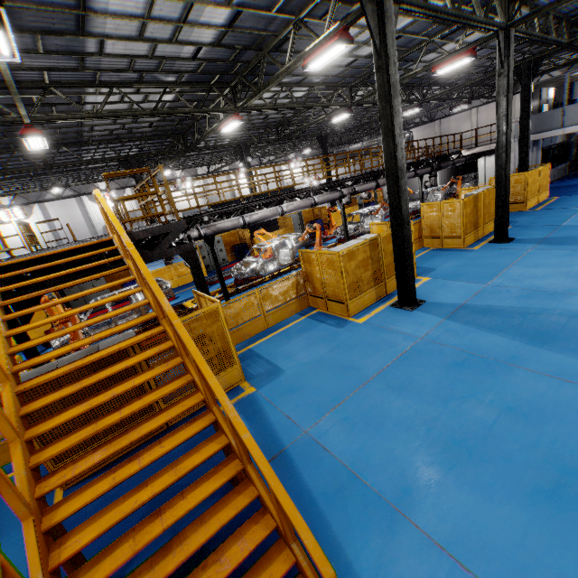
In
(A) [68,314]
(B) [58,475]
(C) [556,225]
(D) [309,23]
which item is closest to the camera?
(B) [58,475]

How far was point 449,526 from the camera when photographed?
143 inches

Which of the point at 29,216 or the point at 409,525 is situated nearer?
the point at 409,525

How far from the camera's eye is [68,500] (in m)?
3.30

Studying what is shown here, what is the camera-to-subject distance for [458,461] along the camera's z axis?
4.36 metres

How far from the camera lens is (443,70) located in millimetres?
12742

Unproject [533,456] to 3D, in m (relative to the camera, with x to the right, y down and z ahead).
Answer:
(3.55, 2.43, 4.20)

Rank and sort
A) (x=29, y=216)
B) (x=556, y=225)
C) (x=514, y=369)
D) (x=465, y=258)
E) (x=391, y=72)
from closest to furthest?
(x=514, y=369) → (x=391, y=72) → (x=465, y=258) → (x=556, y=225) → (x=29, y=216)

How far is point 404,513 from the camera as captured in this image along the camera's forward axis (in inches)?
152

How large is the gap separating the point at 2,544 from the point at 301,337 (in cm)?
713

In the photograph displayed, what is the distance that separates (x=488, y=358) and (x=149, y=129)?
19256 mm

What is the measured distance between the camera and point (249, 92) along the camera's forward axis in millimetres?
14180

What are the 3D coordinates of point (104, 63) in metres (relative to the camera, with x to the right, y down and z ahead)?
(-5.77, -7.04, 9.02)

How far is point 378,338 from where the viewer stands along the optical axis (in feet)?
26.2

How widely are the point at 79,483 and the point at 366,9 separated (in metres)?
11.8

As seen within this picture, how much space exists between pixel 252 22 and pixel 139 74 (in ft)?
14.6

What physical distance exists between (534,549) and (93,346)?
7548mm

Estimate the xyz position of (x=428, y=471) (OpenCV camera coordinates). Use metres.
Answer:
(2.08, 2.73, 4.31)

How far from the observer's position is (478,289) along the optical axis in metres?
9.41

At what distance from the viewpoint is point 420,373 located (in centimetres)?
632

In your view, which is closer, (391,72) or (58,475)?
(58,475)

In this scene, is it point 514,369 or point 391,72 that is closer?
point 514,369

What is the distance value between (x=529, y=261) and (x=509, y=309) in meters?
4.13
